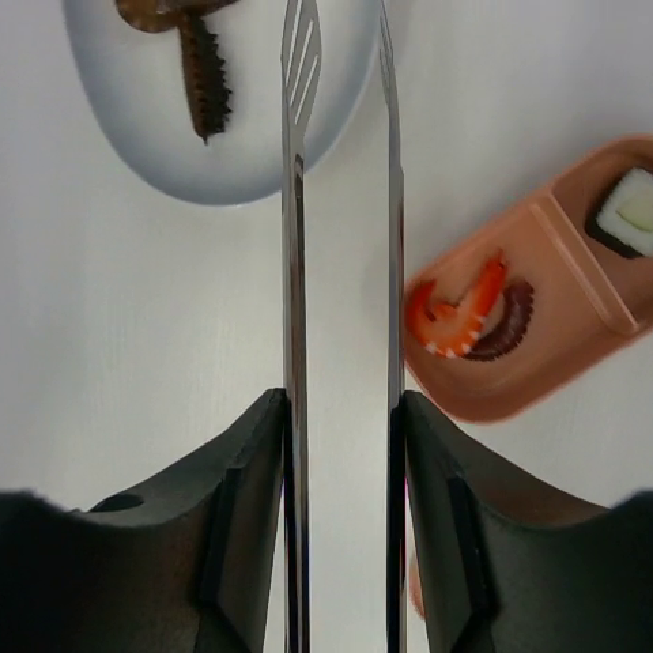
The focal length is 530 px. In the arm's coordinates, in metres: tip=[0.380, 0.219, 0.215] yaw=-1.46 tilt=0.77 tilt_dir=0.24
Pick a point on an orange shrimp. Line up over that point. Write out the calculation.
Orange shrimp: at (445, 327)
Spot straight below the gripper: (386, 328)
Gap right in the picture ≈ 0.037 m
Gap up in the picture ≈ 0.003 m
Picture right, in the arm's axes = (cos(yaw), sin(yaw)) = (cos(-1.46), sin(-1.46)) = (0.111, -0.994)
Picture up, in the arm's axes = (-sin(yaw), cos(yaw)) = (0.994, 0.111)
Move = gap right × picture right + gap up × picture up = 0.037 × (0.111, -0.994) + 0.003 × (0.994, 0.111) = (0.007, -0.036) m
Target = tip + move = (0.380, 0.219) + (0.007, -0.036) = (0.387, 0.183) m
Distance to move = √(0.007² + (-0.036)²) = 0.037 m
Lined up already (within 0.02 m)? 0.037 ≥ 0.02, so no
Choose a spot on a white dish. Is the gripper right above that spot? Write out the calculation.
White dish: at (128, 67)
Spot straight below the gripper: (386, 328)
Gap right in the picture ≈ -0.160 m
Gap up in the picture ≈ 0.165 m
Picture right, in the arm's axes = (cos(yaw), sin(yaw)) = (cos(-1.46), sin(-1.46)) = (0.111, -0.994)
Picture up, in the arm's axes = (-sin(yaw), cos(yaw)) = (0.994, 0.111)
Move = gap right × picture right + gap up × picture up = -0.160 × (0.111, -0.994) + 0.165 × (0.994, 0.111) = (0.146, 0.177) m
Target = tip + move = (0.380, 0.219) + (0.146, 0.177) = (0.526, 0.396) m
Distance to move = √(0.146² + 0.177²) = 0.229 m
Lined up (within 0.02 m)? 0.229 ≥ 0.02, so no
